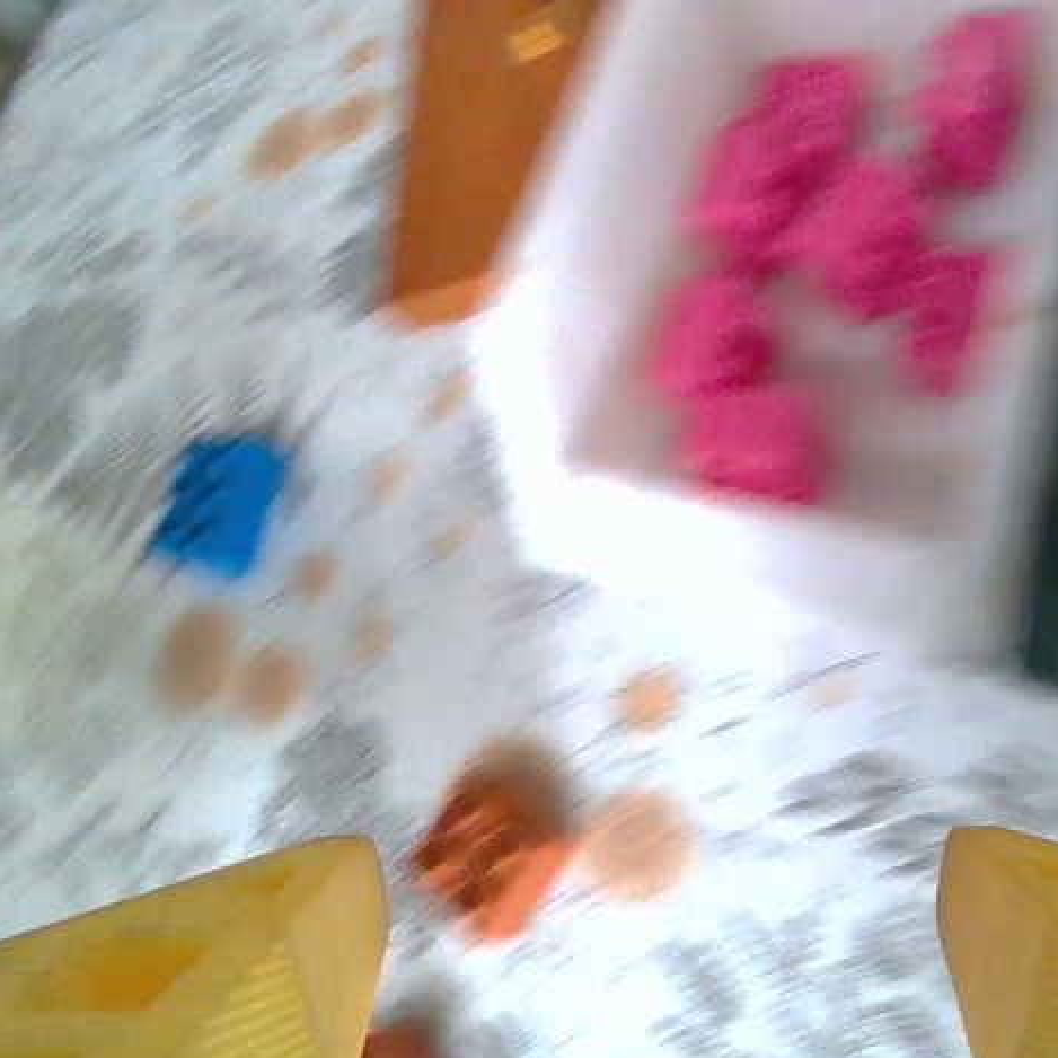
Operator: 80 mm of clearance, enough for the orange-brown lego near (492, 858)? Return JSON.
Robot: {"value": true}
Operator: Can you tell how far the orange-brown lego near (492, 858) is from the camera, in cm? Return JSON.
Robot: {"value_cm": 22.3}
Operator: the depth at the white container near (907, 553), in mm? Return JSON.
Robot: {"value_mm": 181}
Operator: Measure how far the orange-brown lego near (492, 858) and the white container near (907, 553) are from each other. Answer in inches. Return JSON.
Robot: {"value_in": 5.1}
